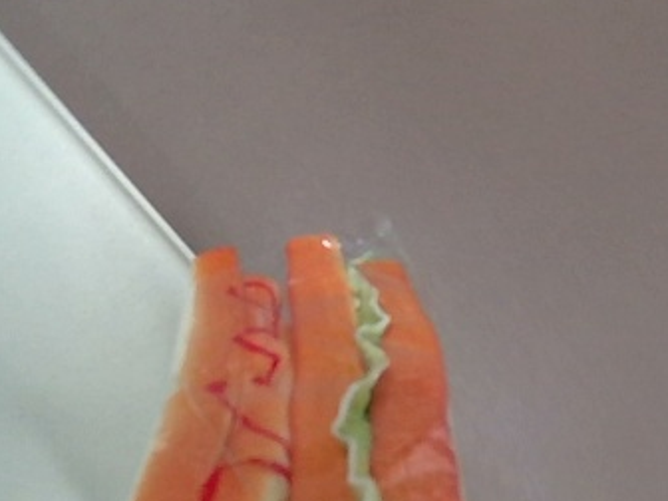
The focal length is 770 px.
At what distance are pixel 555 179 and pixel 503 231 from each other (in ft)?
0.12

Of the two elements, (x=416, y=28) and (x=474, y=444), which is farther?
(x=416, y=28)

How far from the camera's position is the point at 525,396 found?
350mm

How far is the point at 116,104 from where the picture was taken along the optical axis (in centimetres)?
35.2

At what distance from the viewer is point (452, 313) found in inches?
13.86

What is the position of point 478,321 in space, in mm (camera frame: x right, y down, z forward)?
(67, 33, 353)

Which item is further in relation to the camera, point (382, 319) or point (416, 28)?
point (416, 28)

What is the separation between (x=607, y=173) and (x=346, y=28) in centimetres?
14.2

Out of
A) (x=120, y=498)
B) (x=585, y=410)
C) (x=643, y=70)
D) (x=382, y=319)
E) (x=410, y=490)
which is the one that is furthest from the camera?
(x=643, y=70)

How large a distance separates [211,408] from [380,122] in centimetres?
25.0

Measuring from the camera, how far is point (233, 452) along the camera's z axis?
121 millimetres

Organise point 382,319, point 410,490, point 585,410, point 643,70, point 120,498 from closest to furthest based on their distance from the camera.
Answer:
point 410,490
point 382,319
point 120,498
point 585,410
point 643,70

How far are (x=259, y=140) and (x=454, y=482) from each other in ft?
0.85

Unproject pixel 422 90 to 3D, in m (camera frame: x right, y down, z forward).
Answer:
(0.042, -0.074, 0.366)

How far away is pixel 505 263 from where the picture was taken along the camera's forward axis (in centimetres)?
35.8

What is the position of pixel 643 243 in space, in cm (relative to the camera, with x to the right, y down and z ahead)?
(15.0, -0.3, 36.5)

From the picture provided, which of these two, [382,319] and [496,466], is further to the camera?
[496,466]

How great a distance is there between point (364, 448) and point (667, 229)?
29.5 centimetres

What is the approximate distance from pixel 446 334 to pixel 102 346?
0.15 m

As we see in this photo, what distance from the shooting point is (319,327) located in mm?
153

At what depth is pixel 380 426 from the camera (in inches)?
4.97

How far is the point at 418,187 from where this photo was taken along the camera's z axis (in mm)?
359

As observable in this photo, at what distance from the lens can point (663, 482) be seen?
0.35 meters
